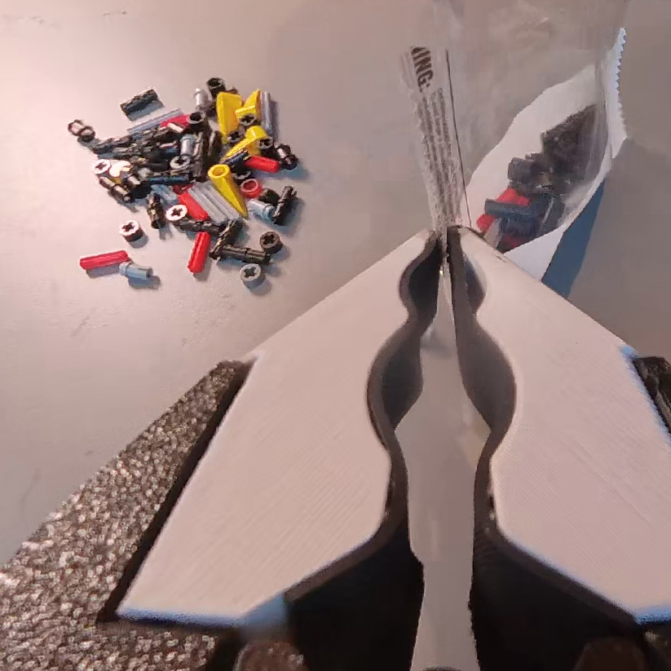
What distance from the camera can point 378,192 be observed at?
0.246 meters

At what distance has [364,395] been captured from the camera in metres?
0.092

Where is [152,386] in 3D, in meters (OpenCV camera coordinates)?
(-0.054, 0.015, 0.222)

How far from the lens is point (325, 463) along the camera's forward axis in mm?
82

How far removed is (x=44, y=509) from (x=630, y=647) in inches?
7.29

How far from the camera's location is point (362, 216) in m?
0.242

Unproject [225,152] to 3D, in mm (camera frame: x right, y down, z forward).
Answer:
(-41, -74, 273)

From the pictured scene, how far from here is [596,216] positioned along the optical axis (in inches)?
8.63

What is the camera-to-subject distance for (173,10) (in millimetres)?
335

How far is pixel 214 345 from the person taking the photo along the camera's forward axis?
0.225m

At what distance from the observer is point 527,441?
0.081 meters

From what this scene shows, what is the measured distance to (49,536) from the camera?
7.9 centimetres

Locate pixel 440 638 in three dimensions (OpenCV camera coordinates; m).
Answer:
(0.028, 0.075, 0.164)
